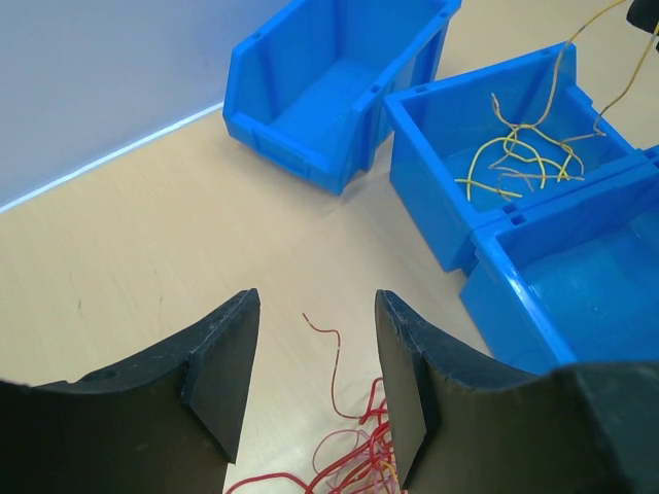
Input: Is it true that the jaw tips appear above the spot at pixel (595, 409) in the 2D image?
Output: Yes.
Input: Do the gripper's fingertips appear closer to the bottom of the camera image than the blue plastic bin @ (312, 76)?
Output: Yes.
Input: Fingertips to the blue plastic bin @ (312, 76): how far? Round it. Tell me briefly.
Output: The distance separating the blue plastic bin @ (312, 76) from the fingertips is 44 centimeters.
